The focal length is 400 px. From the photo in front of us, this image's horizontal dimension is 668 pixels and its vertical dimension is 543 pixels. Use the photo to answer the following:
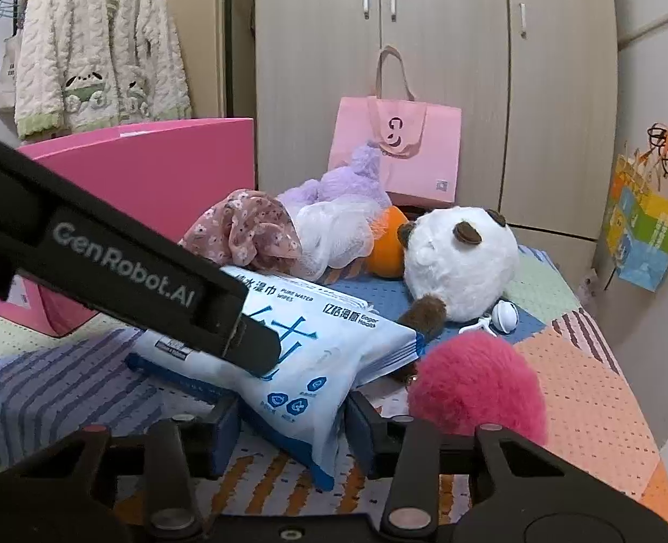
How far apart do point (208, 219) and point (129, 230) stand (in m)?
0.14

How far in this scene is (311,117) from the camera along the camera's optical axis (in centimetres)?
104.8

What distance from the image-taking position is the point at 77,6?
0.71 metres

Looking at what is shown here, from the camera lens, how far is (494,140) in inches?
38.60

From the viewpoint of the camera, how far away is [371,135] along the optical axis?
0.95 meters

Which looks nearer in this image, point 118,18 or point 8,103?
point 118,18

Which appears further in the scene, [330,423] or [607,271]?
[607,271]

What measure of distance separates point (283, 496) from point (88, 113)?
41.65 inches

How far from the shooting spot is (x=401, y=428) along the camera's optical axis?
0.10m

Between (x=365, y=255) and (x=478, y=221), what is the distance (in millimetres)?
82

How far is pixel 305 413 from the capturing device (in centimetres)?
12.8

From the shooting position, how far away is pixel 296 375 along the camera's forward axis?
0.14 meters

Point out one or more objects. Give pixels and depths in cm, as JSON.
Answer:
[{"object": "cardigan", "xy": [97, 36], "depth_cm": 79.2}]

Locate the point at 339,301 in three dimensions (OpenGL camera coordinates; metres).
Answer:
(0.003, -0.013, -0.168)

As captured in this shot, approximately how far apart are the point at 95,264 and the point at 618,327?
3.643 feet

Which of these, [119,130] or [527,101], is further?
[527,101]

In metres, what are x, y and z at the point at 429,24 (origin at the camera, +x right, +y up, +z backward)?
(0.267, 0.654, -0.894)

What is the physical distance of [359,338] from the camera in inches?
5.81
